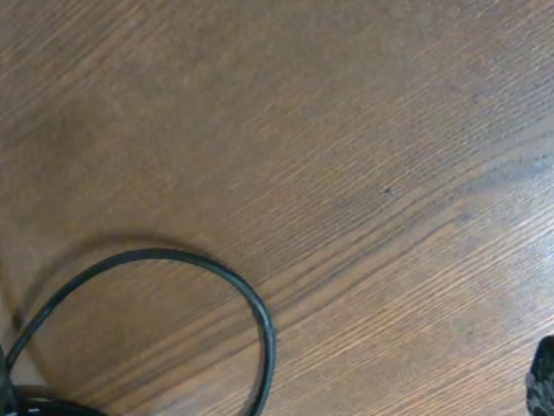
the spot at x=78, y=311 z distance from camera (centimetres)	31.4
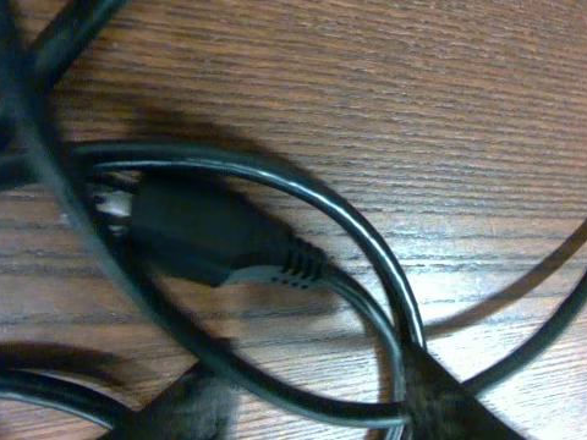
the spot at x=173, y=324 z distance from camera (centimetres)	8.8
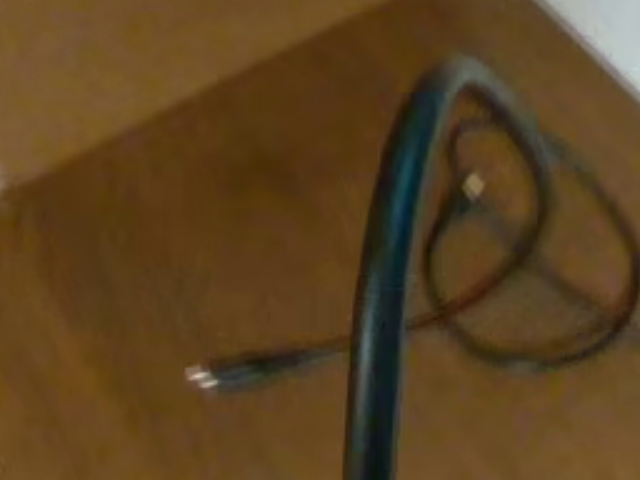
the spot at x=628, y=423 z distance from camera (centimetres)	47.1
